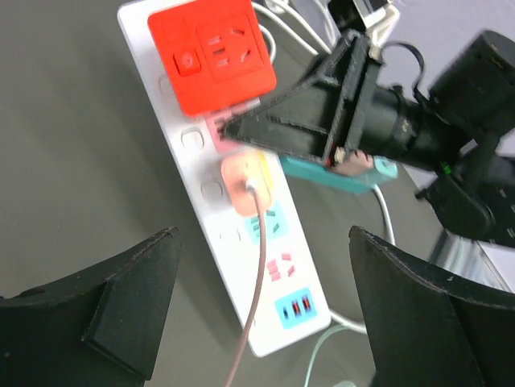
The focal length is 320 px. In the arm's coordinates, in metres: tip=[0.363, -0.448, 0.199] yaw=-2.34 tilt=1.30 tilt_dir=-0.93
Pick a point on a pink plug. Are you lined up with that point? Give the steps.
Pink plug: pixel (247, 179)
Going straight down, the gripper lands at: (166, 276)
Error right in the image: about 0.017 m
Error up in the image: about 0.053 m
Image right, in the arm's axes = (cos(yaw), sin(yaw)) = (cos(-2.34), sin(-2.34)) = (-0.696, -0.718)
Image up, in the arm's axes = (-sin(yaw), cos(yaw)) = (0.718, -0.696)
Move = error right * image right + error up * image up = 0.017 * (-0.696, -0.718) + 0.053 * (0.718, -0.696) = (0.026, -0.049) m
New position = tip + move = (0.363, -0.448) + (0.026, -0.049) = (0.389, -0.497) m
Distance to move = sqrt(0.026^2 + (-0.049)^2) = 0.055 m
Lined up (within 0.02 m)? 0.055 >= 0.02, so no
